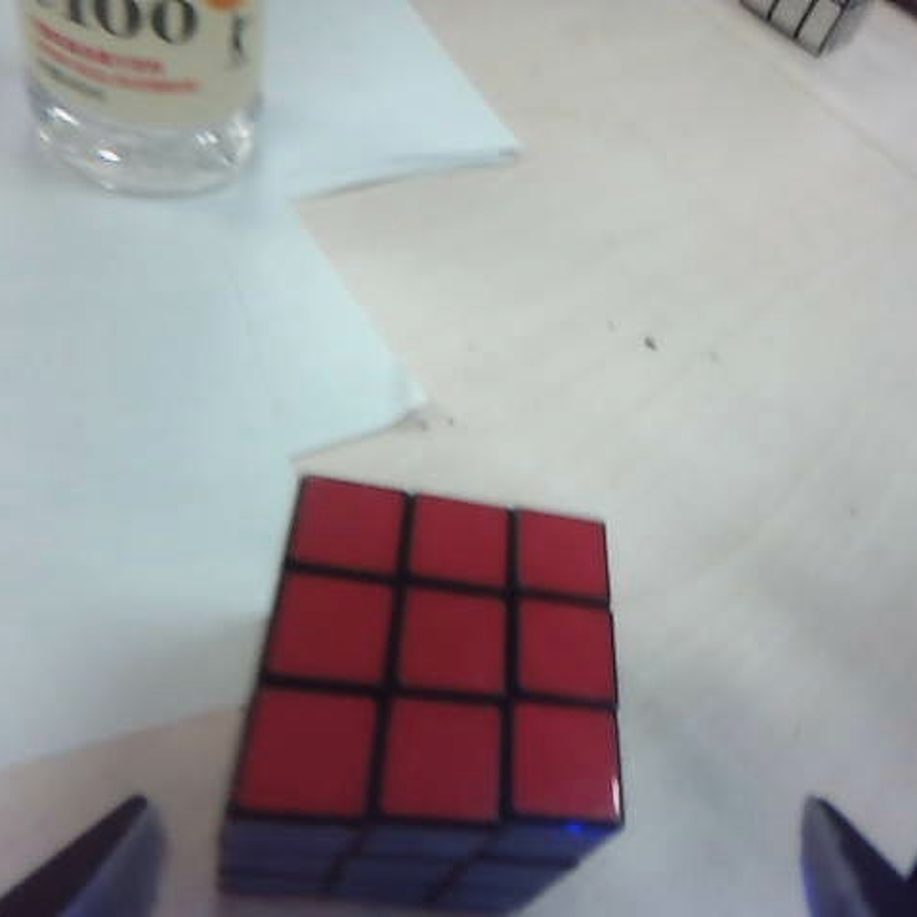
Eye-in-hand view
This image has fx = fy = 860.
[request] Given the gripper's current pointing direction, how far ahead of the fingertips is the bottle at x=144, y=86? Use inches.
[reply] About 7.1 inches
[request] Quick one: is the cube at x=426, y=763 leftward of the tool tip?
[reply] Yep
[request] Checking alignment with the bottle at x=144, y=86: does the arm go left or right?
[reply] Left
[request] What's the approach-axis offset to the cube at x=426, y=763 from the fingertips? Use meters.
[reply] About 0.025 meters
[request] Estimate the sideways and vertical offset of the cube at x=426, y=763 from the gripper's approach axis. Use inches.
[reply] 0.4 inches to the left, then 0.8 inches down
